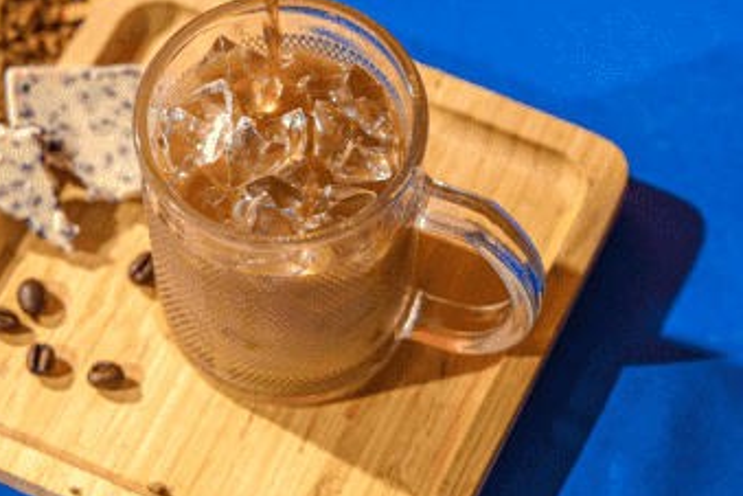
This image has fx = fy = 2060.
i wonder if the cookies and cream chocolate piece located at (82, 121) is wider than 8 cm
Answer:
no
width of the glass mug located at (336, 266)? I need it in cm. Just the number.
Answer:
8.1
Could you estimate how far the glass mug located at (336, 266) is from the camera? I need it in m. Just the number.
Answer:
0.509
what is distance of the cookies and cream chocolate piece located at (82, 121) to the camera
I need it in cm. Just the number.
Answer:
60.5
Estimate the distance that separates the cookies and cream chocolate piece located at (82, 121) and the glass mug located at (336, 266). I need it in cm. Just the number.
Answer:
12.4
